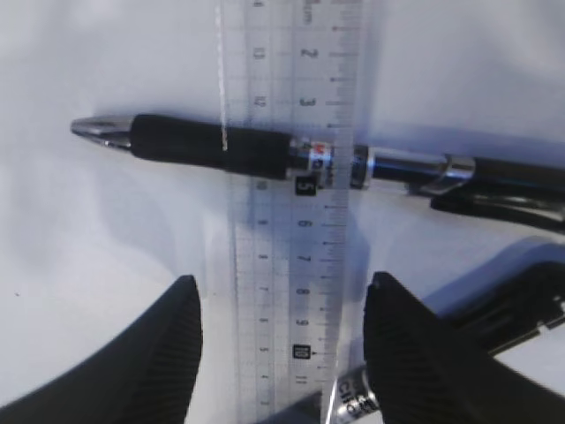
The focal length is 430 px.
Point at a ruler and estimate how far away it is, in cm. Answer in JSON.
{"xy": [289, 52], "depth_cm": 10.2}
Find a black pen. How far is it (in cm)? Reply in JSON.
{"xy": [481, 187], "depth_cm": 10.3}
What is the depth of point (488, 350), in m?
0.12
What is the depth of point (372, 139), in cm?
10.9
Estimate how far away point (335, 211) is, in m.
0.11
